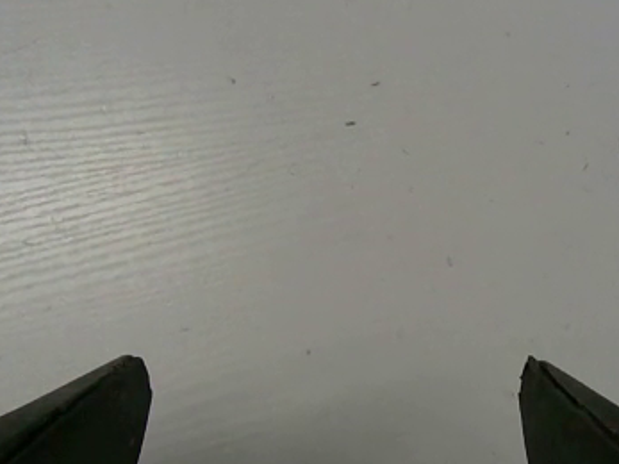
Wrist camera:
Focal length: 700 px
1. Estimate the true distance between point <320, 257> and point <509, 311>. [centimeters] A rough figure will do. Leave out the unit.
9
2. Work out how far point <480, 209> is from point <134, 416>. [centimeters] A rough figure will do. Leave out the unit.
21
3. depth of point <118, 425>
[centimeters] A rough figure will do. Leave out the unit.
13
